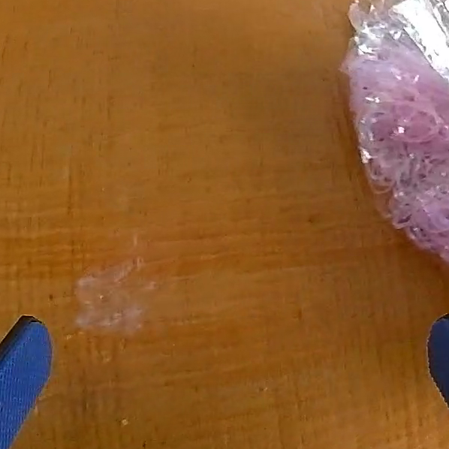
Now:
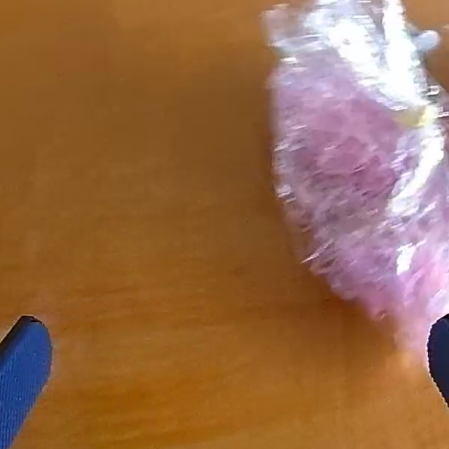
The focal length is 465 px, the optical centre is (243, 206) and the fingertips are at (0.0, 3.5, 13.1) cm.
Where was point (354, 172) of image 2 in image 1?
[424, 141]
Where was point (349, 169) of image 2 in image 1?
[420, 139]
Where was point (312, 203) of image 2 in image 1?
[390, 168]
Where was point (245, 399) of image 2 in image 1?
[327, 334]
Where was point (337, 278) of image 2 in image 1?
[415, 230]
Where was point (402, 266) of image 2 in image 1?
out of view
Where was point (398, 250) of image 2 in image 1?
out of view
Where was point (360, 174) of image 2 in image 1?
[429, 144]
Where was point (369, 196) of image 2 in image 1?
[437, 162]
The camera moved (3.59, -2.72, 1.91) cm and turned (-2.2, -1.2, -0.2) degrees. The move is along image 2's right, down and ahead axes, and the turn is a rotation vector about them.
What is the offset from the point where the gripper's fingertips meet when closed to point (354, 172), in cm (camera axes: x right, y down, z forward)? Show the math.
Same point in image 1: (424, 141)
Lens distortion: too large to triangulate
Depth ≈ 16.9 cm
Right of the camera = (x - centre x) * depth / focal length = (354 - 243) * 16.9 / 465 = 4.0 cm
Down from the camera = (y - centre y) * depth / focal length = (172 - 206) * 16.9 / 465 = -1.2 cm
Offset = (right, down, depth) - fingertips = (4.0, -1.2, 16.9) - (0.0, 3.5, 13.1) = (4.0, -4.7, 3.8) cm
Between the fingers? no
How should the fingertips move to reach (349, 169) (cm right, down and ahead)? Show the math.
Same point in image 1: (420, 139)
Lens distortion: too large to triangulate
Depth ≈ 17.0 cm
Right of the camera = (x - centre x) * depth / focal length = (349 - 243) * 17.0 / 465 = 3.9 cm
Down from the camera = (y - centre y) * depth / focal length = (169 - 206) * 17.0 / 465 = -1.4 cm
Offset = (right, down, depth) - fingertips = (3.9, -1.4, 17.0) - (0.0, 3.5, 13.1) = (3.9, -4.9, 3.9) cm
Between the fingers? no
